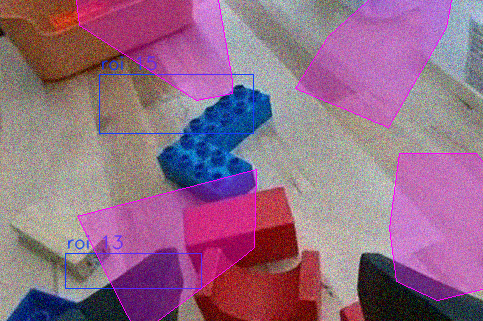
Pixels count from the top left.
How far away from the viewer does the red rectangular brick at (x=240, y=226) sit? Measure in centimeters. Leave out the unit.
25.3

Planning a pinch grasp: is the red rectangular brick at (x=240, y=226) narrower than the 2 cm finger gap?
Nope.

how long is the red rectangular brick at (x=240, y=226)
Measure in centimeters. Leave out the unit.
5.9

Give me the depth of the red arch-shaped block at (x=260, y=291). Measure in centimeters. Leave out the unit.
24.6

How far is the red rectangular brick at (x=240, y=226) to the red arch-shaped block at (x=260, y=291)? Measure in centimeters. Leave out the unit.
3.6

